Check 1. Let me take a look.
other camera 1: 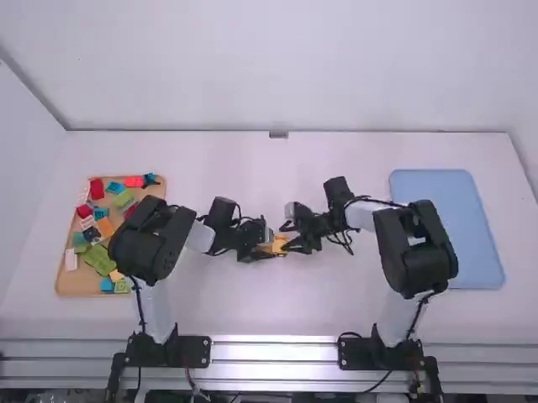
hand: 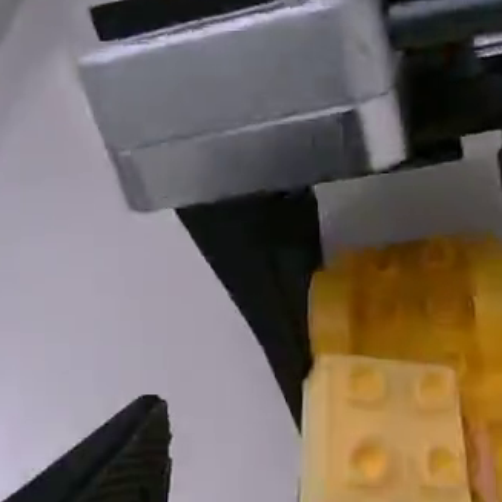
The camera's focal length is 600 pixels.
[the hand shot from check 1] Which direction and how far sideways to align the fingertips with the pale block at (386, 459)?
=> It comes to 0.8cm right.
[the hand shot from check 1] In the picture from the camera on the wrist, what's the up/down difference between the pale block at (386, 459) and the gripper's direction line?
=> The pale block at (386, 459) is 2.8cm down.
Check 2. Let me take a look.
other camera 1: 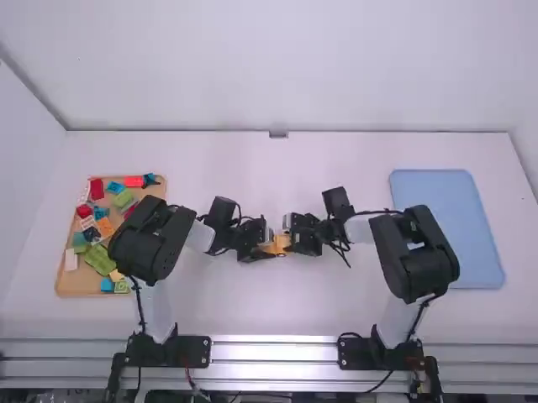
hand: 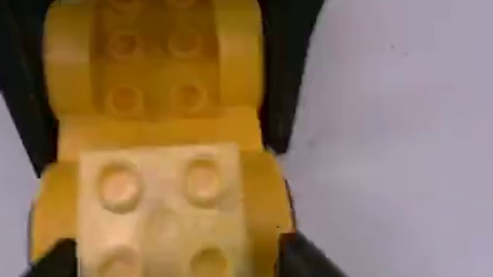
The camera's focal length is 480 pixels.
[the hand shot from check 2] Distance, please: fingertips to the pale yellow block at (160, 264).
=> About 0.8cm from the pale yellow block at (160, 264).
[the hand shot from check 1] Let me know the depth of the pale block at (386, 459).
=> The pale block at (386, 459) sits about 12.3cm away.
